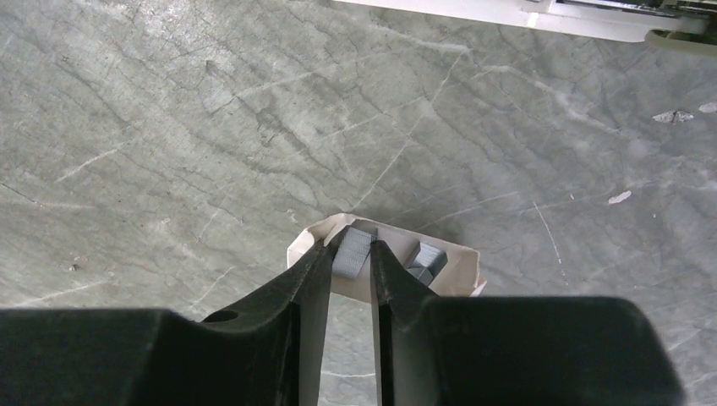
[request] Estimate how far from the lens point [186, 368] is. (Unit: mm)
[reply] ~36 millimeters
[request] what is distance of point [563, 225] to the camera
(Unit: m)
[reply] ~0.146 meters
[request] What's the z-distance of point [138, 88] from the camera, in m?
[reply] ~0.123 meters
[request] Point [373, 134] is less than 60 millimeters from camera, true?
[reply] no
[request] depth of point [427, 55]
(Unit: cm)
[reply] ~11.5 centimeters
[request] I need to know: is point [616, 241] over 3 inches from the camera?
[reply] yes
